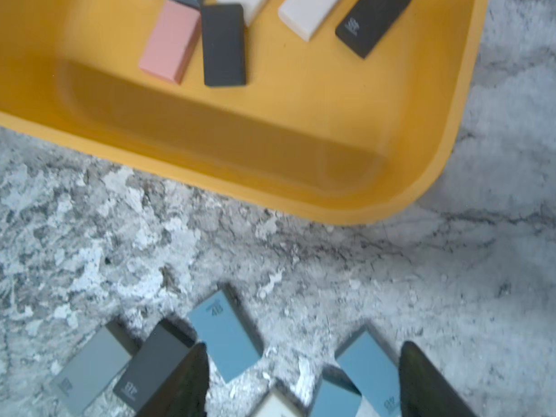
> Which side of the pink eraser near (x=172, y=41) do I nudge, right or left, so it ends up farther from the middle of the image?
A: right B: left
A
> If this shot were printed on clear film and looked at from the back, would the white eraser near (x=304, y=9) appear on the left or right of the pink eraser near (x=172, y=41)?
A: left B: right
A
